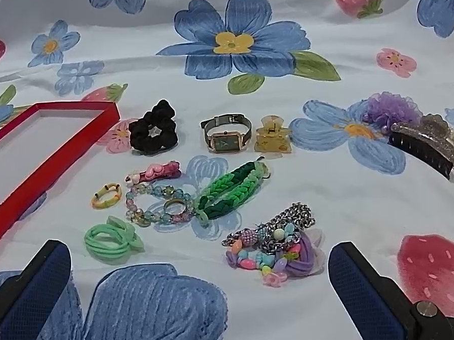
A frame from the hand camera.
**If the black scrunchie seen at (x=158, y=118) were mistakenly moved to exactly where the watch seen at (x=229, y=141) is, would it shift to the left or right?**
right

**After rotating the image 360 degrees, does the black scrunchie seen at (x=158, y=118) appear to the left of the watch seen at (x=229, y=141)?**
yes

